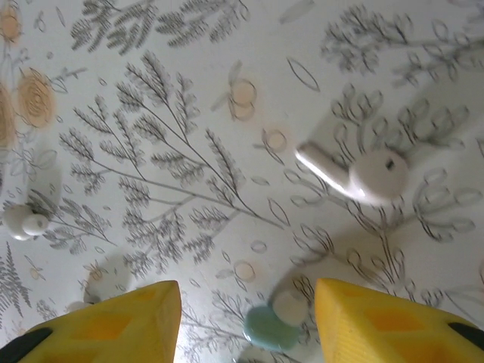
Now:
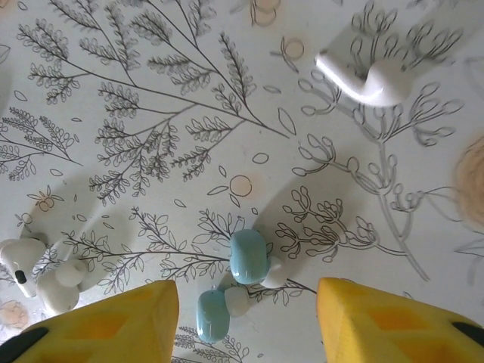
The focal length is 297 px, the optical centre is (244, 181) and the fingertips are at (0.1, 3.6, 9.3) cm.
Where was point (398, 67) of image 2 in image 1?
[383, 166]
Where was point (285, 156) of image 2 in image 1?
[282, 245]
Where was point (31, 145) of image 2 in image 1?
[80, 227]
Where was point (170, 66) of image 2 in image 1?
[169, 162]
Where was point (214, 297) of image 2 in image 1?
out of view
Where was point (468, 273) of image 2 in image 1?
out of view
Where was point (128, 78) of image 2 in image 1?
[138, 173]
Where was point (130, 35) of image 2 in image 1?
[134, 136]
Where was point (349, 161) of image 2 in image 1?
[349, 253]
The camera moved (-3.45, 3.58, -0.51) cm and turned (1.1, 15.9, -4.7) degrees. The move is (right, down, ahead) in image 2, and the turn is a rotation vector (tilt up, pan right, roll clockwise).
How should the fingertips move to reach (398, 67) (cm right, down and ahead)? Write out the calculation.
In image 1: (383, 166)
Lens distortion: small
Corrected for the turn = (383, 166) rotated by (-1.1, -15.9, 4.7) degrees = (292, 180)
Shift in y = 180 - 67 = 113 px
Pixels from centre = 180 - 181 = -1 px
Depth = (focal length * move down - pixels from centre * move ahead) / shift = (297 * 3.58 - (-1) * (-0.51)) / 113 = (1063.26 - 0.51) / 113 = 1062.75 / 113 = 9.4 cm
Right of the camera = (x - centre x) * depth / focal length = (398 - 244) * 9.4 / 297 = 4.9 cm
Down from the camera = (y - centre y) * depth / focal length = (67 - 181) * 9.4 / 297 = -3.6 cm
Offset = (right, down, depth) - fingertips = (4.9, -3.6, 9.4) - (0.1, 3.6, 9.3) = (4.8, -7.2, 0.1) cm
Between the fingers? no
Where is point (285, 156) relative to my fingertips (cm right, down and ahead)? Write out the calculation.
In image 1: (282, 245)
Lens distortion: small
Corrected for the turn = (282, 245) rotated by (-1.1, -15.9, 4.7) degrees = (193, 251)
Shift in y = 251 - 156 = 95 px
Pixels from centre = 251 - 181 = 70 px
Depth = (focal length * move down - pixels from centre * move ahead) / shift = (297 * 3.58 - 70 * (-0.51)) / 95 = (1063.26 - (-35.7)) / 95 = 1098.96 / 95 = 11.6 cm
Right of the camera = (x - centre x) * depth / focal length = (285 - 244) * 11.6 / 297 = 1.6 cm
Down from the camera = (y - centre y) * depth / focal length = (156 - 181) * 11.6 / 297 = -1.0 cm
Offset = (right, down, depth) - fingertips = (1.6, -1.0, 11.6) - (0.1, 3.6, 9.3) = (1.5, -4.6, 2.3) cm
Between the fingers? no
